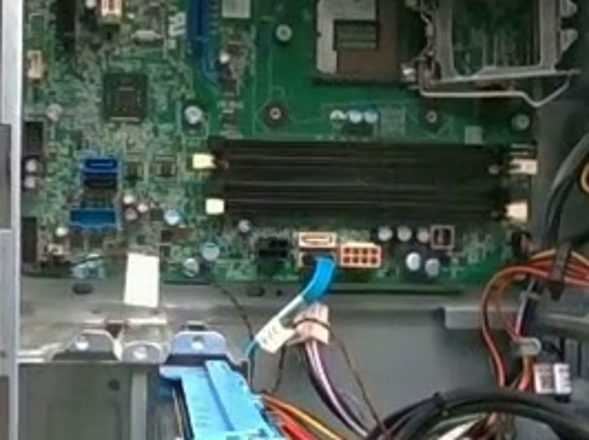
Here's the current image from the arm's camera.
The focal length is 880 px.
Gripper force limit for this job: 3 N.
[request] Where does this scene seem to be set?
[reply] Inside a computer case
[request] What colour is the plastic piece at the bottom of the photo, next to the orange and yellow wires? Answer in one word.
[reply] Blue
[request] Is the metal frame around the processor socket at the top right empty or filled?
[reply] Empty
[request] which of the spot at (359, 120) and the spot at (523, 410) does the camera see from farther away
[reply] The spot at (359, 120) is the farther one.
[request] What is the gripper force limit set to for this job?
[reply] 3 N
